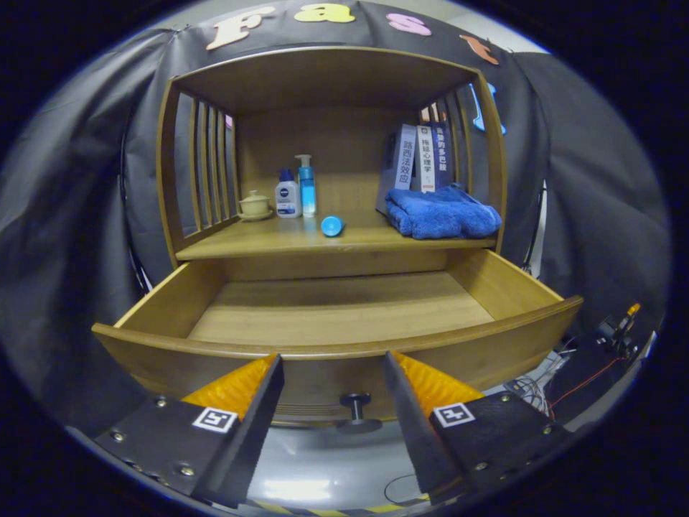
Q1. Checking: how far is the worktop at x=299, y=240 from point x=502, y=286? (Unit: cm) Leave out the unit.
A1. 32.3

Q2. By how much does the camera's distance to point x=241, y=273 exceed its distance to the worktop at x=299, y=240? (Unit: cm) Leave out the unit.
A2. 10.9

Q3. How much farther than point x=496, y=235 is point x=219, y=281 from the camera? (Unit: cm) Leave out the unit.
A3. 9.5

Q4. Point x=221, y=179 and point x=502, y=286: which of them is farther from the lens?
A4. point x=221, y=179

